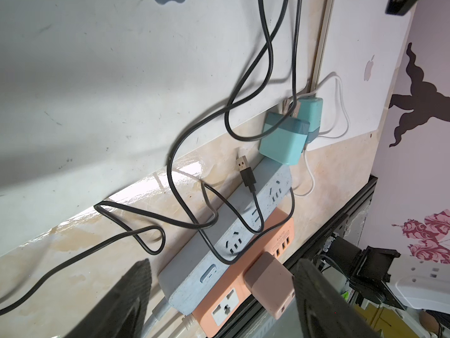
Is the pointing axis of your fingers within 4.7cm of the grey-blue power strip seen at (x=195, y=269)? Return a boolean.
false

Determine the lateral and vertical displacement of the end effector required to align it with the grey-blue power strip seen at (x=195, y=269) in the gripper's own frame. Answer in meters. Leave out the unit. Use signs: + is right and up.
(-0.022, -0.083)

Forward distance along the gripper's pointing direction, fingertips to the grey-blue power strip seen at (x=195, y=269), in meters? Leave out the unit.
0.063

